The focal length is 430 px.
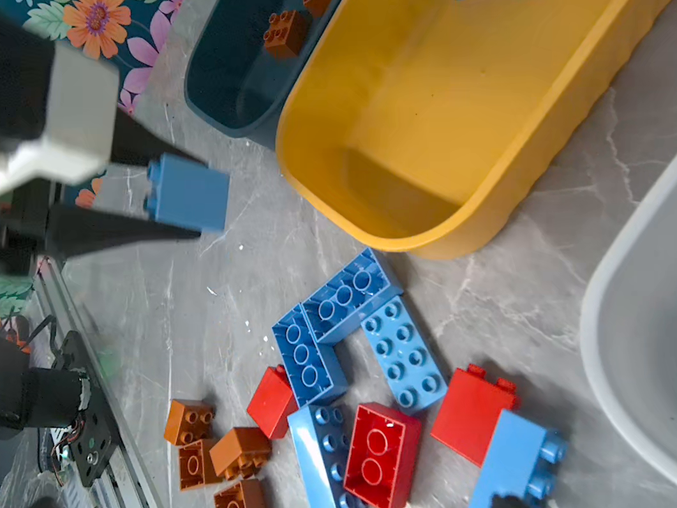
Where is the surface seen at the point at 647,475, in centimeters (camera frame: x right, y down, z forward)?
(13.0, 9.0, 20.7)

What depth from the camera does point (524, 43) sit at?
0.290 metres

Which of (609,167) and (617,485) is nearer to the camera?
(617,485)

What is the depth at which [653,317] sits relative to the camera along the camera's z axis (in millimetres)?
207

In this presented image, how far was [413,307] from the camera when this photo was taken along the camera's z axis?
0.943 ft

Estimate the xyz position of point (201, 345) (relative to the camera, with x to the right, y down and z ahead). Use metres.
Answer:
(-0.132, 0.082, 0.393)

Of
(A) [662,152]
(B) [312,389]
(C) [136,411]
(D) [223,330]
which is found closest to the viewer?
(A) [662,152]

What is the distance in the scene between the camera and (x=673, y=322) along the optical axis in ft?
0.698

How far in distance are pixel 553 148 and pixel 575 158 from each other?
0.022 m

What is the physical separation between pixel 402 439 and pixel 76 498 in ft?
1.405

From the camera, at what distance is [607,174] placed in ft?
0.821

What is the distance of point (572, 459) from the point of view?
22.2cm

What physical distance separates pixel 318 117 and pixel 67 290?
1.721 feet

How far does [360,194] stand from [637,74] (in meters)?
0.157

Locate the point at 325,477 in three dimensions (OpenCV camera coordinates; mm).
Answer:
(-9, 124, 252)

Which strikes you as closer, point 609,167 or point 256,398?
point 609,167

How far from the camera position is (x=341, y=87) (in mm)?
316

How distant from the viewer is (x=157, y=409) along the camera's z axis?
16.00 inches

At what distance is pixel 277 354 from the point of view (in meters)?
0.338

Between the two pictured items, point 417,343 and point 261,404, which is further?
point 261,404

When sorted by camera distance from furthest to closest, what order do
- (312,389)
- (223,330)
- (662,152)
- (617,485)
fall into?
(223,330), (312,389), (662,152), (617,485)

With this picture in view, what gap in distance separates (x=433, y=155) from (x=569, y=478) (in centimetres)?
18.6

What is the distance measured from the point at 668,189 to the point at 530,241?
0.088 m
